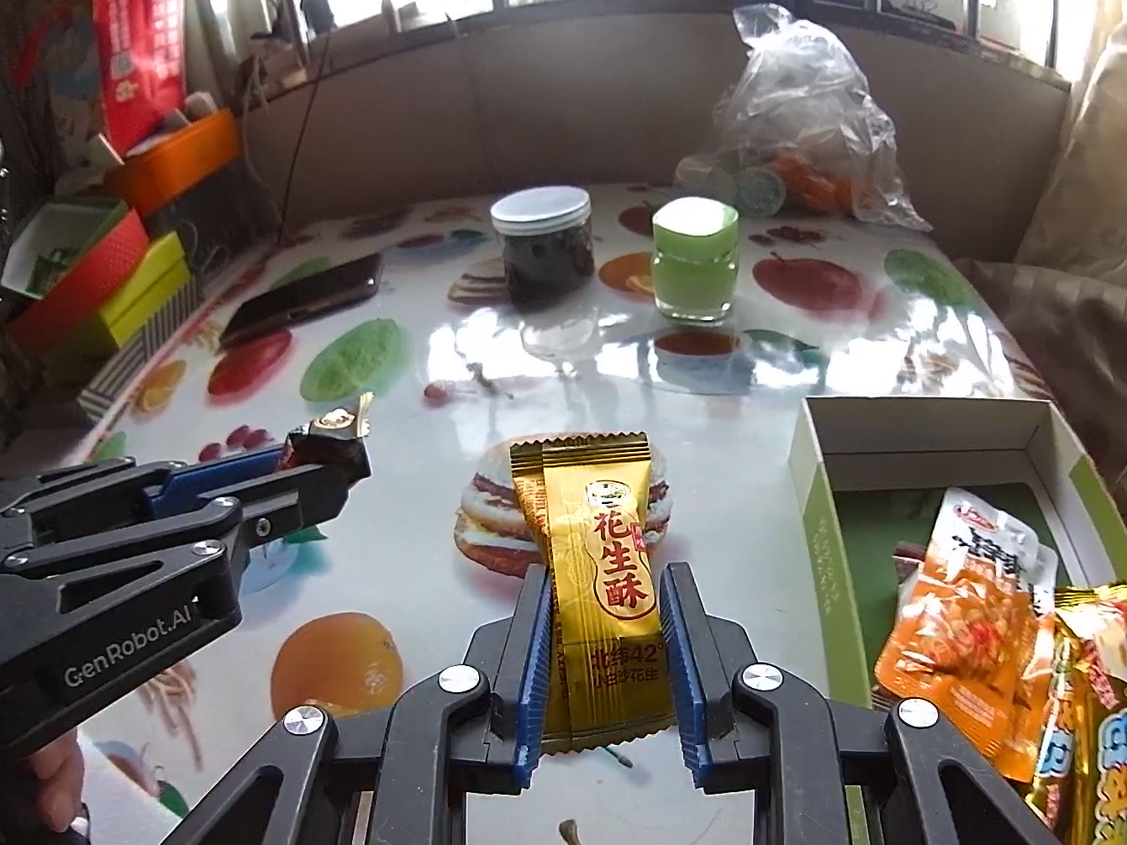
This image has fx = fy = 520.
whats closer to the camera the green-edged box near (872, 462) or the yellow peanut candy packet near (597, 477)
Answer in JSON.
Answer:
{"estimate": "yellow peanut candy packet"}
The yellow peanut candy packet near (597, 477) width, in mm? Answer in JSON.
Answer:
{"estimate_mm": 22}
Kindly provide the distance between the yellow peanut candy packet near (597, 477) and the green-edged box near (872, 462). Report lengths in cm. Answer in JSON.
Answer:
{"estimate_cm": 15.3}
